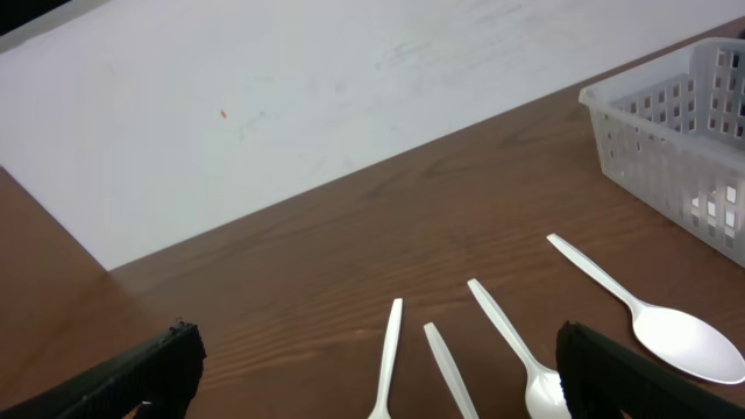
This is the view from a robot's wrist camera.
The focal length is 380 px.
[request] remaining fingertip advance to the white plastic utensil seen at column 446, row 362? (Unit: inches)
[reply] 5.0 in
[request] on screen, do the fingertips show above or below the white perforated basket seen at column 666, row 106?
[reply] below
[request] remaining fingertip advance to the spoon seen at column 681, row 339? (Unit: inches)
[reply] 3.7 in
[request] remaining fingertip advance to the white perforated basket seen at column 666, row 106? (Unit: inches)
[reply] 11.4 in
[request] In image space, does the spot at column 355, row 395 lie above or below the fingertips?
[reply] below
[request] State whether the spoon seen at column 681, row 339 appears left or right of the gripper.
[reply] right
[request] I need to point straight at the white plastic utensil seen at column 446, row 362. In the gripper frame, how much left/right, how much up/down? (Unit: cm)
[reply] right 5.2 cm, then down 14.8 cm
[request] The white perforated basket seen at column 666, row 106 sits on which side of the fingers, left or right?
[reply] right
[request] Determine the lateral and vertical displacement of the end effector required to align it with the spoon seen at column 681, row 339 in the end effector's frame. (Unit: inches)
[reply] right 7.1 in, then down 3.6 in
